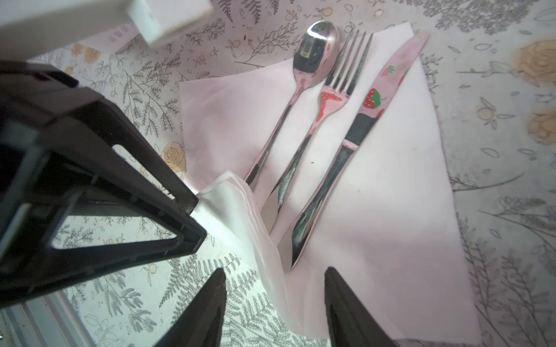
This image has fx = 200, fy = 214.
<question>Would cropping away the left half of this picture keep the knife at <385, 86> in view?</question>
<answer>yes</answer>
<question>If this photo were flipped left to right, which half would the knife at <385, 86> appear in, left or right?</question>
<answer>left</answer>
